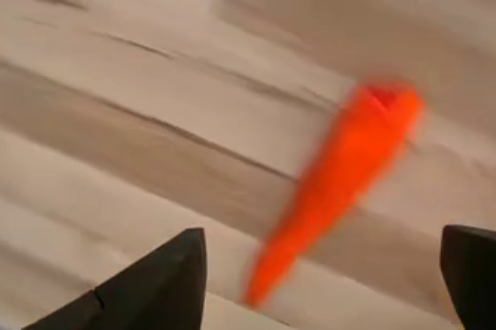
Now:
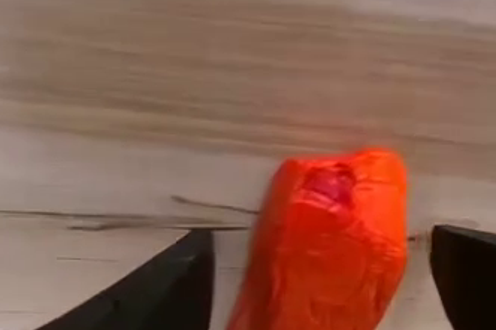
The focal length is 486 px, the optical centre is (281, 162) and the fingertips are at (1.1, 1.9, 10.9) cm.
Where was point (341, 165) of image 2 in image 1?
[390, 93]
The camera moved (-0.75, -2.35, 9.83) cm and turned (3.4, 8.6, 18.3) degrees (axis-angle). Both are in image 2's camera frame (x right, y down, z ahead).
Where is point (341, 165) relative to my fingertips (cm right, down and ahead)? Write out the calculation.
In image 1: (390, 93)
Lens distortion: small
With the camera's turn undone = (390, 93) rotated by (-3.4, -8.6, -18.3) degrees = (294, 104)
Disparity in y = 104 − 165 = -61 px
Pixels from centre = 104 − 162 = -58 px
Depth = (focal length × move down − pixels from centre × move ahead) ÷ disparity = (486 × (-2.35) − (-58) × 9.83) ÷ (-61) = (-1142.1 − (-570.14)) ÷ (-61) = -571.96 ÷ (-61) = 9.4 cm
Right of the camera = (x − centre x) × depth ÷ focal length = (341 − 281) × 9.4 ÷ 486 = 1.2 cm
Down from the camera = (y − centre y) × depth ÷ focal length = (165 − 162) × 9.4 ÷ 486 = 0.1 cm
Offset = (right, down, depth) − fingertips = (1.2, 0.1, 9.4) − (1.1, 1.9, 10.9) = (0.1, -1.8, -1.5) cm
Between the fingers? no
